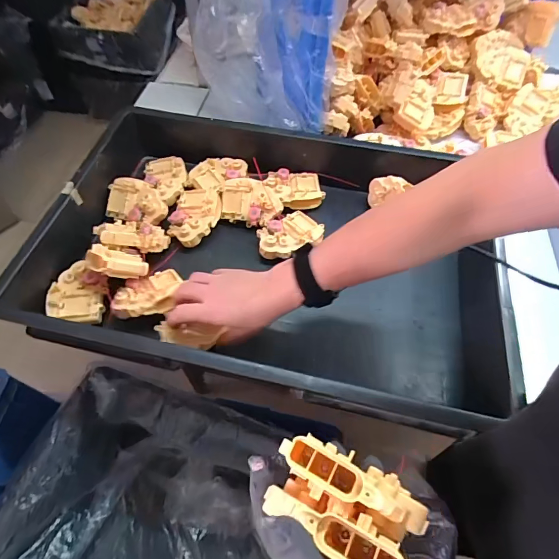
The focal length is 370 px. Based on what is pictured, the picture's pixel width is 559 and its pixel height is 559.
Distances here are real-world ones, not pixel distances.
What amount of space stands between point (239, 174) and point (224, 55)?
0.791ft

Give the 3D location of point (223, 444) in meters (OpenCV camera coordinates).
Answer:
(-0.078, 0.230, 0.512)

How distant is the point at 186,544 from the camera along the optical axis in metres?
0.597

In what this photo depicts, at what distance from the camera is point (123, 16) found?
79.05 inches

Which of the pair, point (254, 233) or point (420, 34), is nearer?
point (254, 233)

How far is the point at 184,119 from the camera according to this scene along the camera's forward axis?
0.638m

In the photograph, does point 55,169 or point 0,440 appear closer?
point 0,440

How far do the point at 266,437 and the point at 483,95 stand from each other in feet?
2.444

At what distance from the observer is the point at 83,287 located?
0.508m

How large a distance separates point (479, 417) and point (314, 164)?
1.497 feet

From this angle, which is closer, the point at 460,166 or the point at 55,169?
the point at 460,166

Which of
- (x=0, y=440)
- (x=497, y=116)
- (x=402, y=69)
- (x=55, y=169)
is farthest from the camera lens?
(x=55, y=169)

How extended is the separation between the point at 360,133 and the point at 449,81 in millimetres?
206

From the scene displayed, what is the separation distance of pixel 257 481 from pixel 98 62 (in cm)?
217.2

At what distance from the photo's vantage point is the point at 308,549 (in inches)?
8.56

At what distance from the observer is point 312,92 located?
0.612 meters

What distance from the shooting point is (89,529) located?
1.710ft

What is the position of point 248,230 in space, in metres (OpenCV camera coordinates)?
(-0.052, -0.081, 0.614)

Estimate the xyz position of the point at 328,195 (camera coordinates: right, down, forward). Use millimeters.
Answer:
(85, -148, 666)

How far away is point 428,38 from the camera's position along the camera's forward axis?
2.441ft

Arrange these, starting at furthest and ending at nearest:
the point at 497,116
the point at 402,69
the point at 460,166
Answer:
the point at 497,116
the point at 402,69
the point at 460,166

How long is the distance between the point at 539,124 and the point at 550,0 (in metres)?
0.221

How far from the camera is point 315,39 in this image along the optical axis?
53.4 cm
